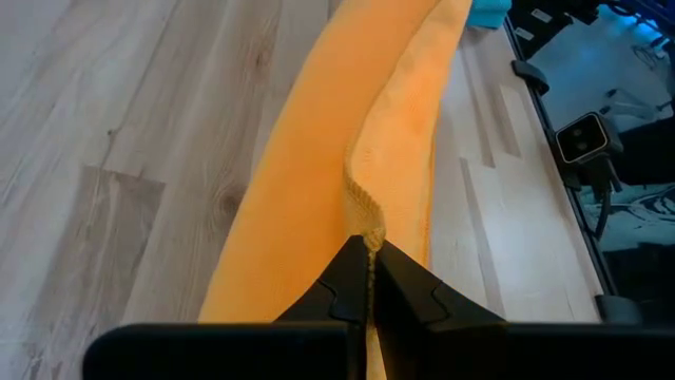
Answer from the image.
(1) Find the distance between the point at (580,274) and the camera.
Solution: about 30.4 cm
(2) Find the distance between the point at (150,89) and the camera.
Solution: about 21.3 cm
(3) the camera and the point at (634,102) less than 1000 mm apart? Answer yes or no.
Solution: no
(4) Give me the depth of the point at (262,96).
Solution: about 24.8 cm
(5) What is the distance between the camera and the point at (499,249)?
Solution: about 27.6 cm
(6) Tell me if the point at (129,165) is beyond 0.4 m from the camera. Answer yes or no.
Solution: no
